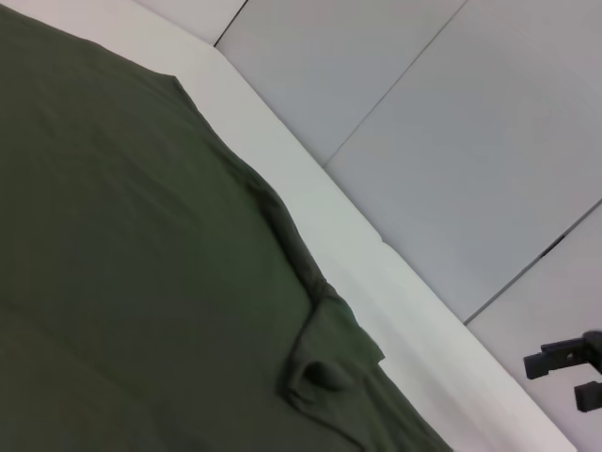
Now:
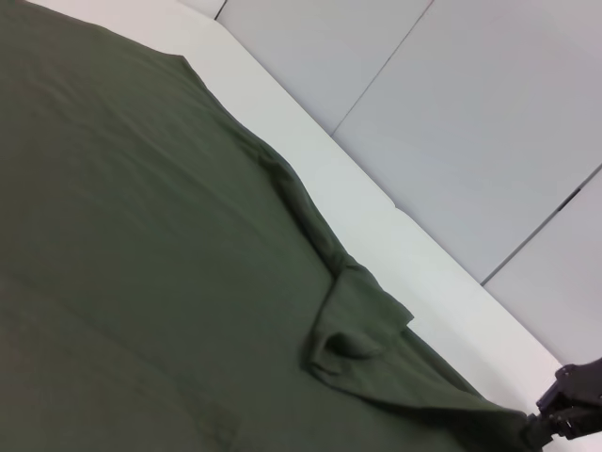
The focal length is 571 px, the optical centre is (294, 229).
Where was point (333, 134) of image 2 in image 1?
[325, 165]
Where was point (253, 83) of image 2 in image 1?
[247, 110]
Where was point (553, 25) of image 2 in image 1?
[544, 72]
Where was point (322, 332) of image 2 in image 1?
[299, 360]
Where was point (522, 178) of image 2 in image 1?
[508, 219]
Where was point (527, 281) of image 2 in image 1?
[509, 322]
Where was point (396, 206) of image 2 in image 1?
[383, 241]
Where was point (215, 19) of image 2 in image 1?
[214, 46]
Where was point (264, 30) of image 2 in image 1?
[261, 61]
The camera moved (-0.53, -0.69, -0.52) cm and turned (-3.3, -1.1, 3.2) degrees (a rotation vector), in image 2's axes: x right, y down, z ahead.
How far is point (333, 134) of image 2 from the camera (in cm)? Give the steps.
Match in image 1: (325, 165)
Lens distortion: small
Without the rotation = (325, 165) rotated by (3.3, 1.1, -3.2) degrees = (332, 129)
Parallax in y = 129 - 134 = -5 px, too small to triangulate
Depth ≈ 104.3 cm
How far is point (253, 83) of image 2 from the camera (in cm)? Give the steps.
Match in image 1: (247, 110)
Lens distortion: small
Without the rotation = (247, 110) rotated by (3.3, 1.1, -3.2) degrees = (250, 78)
Parallax in y = 78 - 83 = -5 px, too small to triangulate
Depth ≈ 98.8 cm
